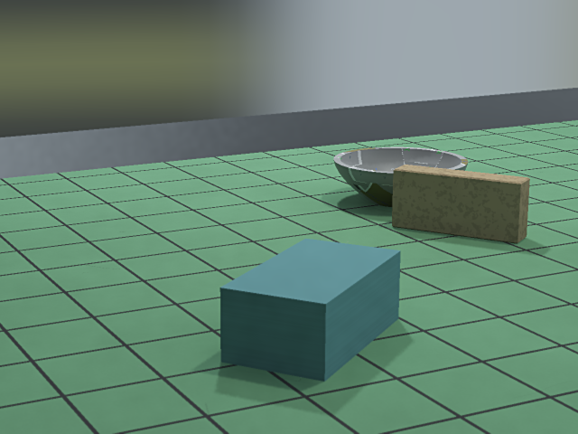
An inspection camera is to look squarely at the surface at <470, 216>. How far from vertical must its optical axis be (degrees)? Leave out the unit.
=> 90
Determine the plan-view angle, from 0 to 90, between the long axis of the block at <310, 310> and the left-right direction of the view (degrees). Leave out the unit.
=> 65
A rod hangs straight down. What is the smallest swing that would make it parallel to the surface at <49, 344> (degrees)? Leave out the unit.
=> 90
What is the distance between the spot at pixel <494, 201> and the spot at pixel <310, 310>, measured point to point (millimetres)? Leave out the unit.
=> 245
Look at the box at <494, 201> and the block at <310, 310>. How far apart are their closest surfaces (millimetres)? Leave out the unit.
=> 156
